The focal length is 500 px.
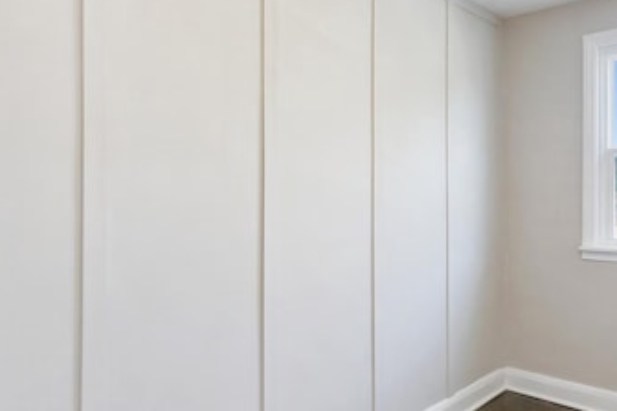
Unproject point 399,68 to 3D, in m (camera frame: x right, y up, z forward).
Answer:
(0.48, 0.69, 2.52)

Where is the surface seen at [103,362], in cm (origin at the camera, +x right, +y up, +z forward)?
(-59, -47, 158)

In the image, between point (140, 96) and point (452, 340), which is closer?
point (140, 96)

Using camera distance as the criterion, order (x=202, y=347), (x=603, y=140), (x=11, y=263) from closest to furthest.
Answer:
(x=11, y=263) < (x=202, y=347) < (x=603, y=140)

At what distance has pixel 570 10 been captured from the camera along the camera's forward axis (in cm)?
290

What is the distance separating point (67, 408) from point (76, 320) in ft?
0.81

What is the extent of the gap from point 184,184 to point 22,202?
458 millimetres

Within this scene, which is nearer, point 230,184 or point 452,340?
point 230,184

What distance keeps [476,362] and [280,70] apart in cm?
215

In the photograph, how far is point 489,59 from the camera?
3137 millimetres

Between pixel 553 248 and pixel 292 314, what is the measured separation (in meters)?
1.87

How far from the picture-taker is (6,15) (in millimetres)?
1446

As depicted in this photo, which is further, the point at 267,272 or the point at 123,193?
the point at 267,272

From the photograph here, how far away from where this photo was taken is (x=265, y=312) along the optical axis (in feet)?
6.39

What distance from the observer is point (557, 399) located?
2.94m

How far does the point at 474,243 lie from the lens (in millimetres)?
3016

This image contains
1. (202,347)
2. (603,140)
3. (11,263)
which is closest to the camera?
(11,263)

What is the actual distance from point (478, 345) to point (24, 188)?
8.45ft

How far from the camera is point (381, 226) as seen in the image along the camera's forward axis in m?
2.41

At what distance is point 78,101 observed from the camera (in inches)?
61.0

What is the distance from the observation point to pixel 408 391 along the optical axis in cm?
255

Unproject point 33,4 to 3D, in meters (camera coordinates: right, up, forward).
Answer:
(-0.72, 0.54, 1.49)

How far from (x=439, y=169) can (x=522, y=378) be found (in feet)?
5.05
